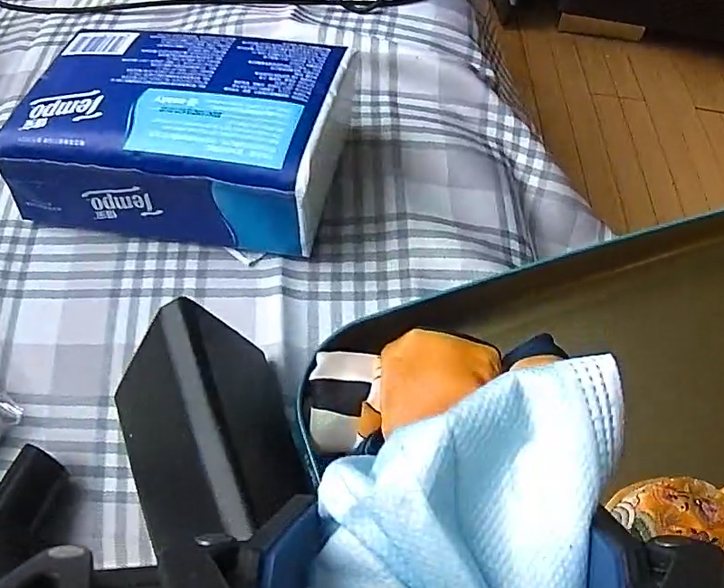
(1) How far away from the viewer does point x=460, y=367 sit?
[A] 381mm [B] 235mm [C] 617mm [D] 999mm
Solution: [B] 235mm
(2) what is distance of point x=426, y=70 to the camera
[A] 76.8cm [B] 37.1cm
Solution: [B] 37.1cm
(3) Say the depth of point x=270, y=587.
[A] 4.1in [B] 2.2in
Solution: [A] 4.1in
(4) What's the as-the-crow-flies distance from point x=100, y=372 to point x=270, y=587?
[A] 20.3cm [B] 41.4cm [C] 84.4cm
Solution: [A] 20.3cm
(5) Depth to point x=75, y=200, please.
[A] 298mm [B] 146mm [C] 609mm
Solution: [A] 298mm
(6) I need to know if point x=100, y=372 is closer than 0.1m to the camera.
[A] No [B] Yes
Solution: [A] No
